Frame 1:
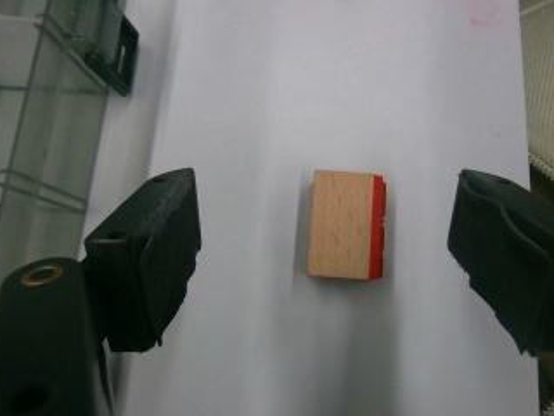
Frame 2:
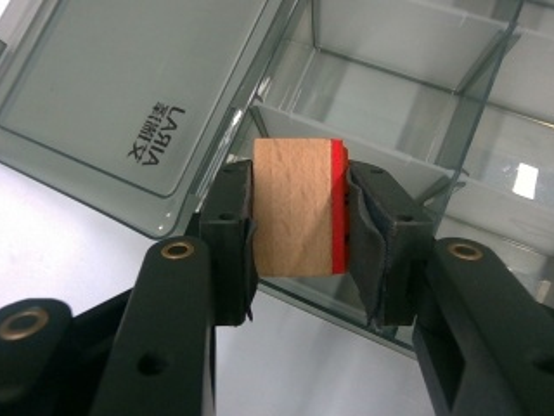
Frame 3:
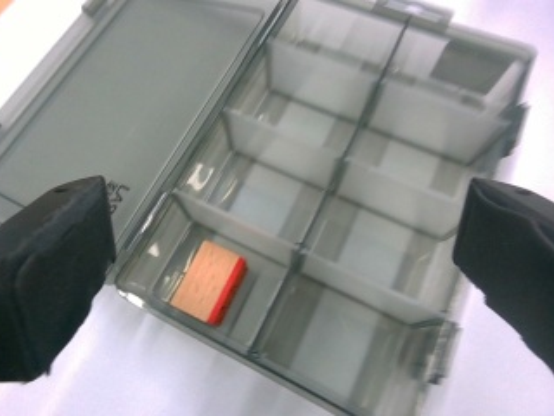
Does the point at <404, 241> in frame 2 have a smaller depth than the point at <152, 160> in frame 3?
yep
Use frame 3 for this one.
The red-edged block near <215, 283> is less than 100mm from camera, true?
nope
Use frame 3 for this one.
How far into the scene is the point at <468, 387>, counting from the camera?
177mm
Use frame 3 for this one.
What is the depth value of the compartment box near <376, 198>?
194mm
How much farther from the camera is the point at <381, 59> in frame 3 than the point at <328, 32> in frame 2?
87mm
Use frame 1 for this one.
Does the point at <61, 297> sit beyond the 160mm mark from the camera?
nope
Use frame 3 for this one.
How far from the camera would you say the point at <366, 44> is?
228mm
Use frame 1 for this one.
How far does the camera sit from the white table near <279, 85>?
150mm
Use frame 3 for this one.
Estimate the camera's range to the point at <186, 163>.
179mm
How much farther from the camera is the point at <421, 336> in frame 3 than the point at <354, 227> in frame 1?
50mm
